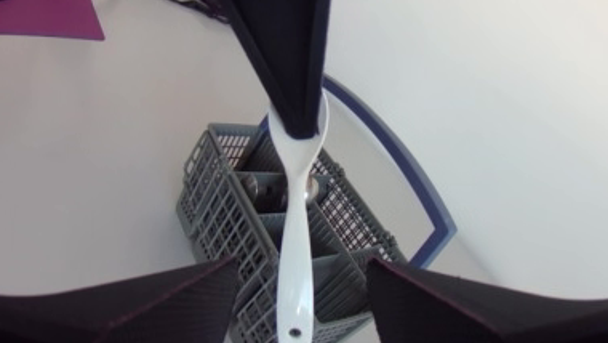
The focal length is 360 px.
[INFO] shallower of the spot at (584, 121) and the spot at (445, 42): the spot at (584, 121)
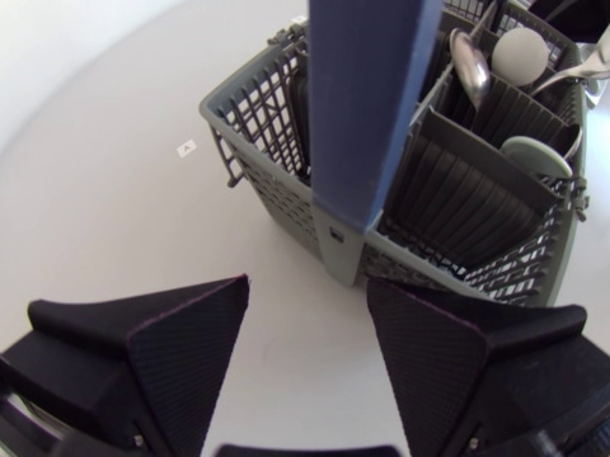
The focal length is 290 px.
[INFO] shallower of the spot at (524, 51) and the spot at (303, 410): the spot at (524, 51)
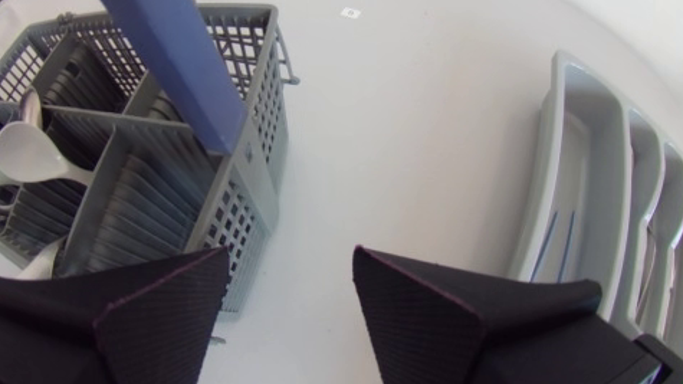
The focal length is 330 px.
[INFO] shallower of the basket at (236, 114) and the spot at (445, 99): the basket at (236, 114)
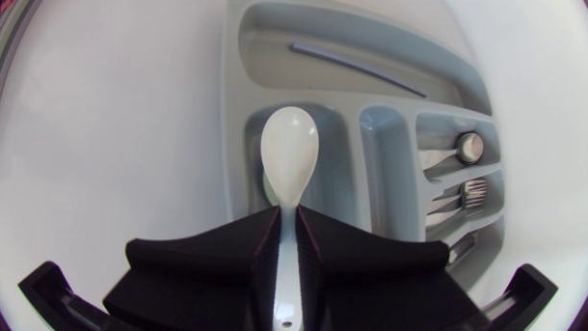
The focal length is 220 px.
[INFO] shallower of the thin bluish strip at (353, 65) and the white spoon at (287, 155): the white spoon
